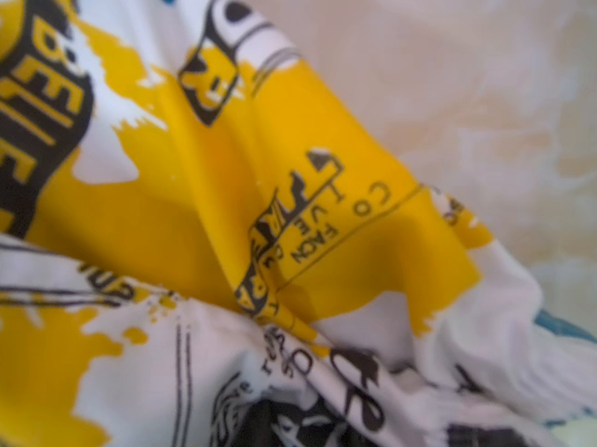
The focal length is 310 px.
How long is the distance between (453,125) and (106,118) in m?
0.085

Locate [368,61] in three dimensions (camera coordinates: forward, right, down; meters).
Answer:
(0.073, 0.016, -0.035)

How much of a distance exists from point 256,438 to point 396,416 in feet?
0.109

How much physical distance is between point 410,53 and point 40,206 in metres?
0.096

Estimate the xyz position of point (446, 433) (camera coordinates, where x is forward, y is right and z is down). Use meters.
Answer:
(0.065, 0.033, 0.043)

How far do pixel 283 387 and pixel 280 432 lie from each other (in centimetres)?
1.0

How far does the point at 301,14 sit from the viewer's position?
7.1 centimetres

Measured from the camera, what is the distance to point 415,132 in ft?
0.249

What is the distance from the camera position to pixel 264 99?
7.3cm

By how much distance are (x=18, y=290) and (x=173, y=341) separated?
33mm

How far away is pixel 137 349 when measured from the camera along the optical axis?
7.1cm

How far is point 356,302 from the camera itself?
0.266 ft

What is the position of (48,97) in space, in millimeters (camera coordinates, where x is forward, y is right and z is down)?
(78, -60, -28)

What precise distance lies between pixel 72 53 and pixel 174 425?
0.276 feet

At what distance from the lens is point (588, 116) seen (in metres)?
0.074

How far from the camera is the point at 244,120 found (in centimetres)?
7.6

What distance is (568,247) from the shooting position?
0.260 feet

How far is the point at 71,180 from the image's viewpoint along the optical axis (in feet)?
0.262
